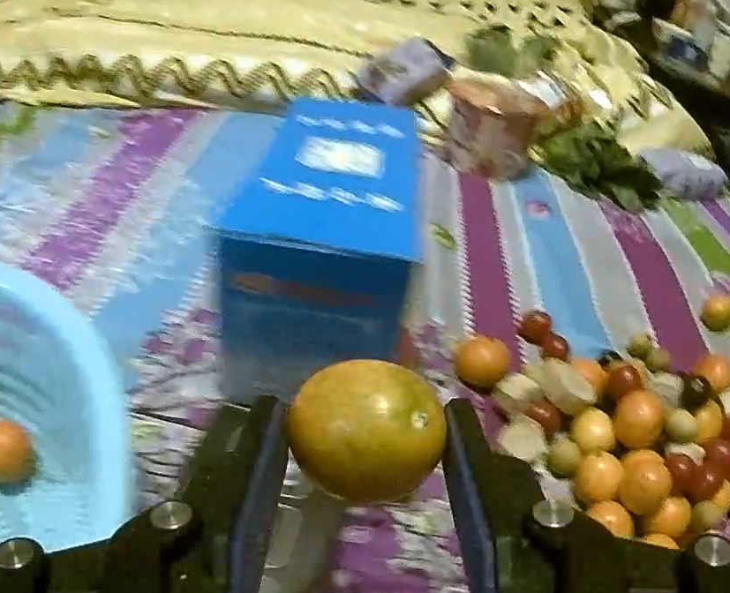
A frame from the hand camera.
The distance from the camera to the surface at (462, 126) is 0.654m.
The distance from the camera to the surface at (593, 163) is 0.672m.
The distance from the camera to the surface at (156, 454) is 0.326m.
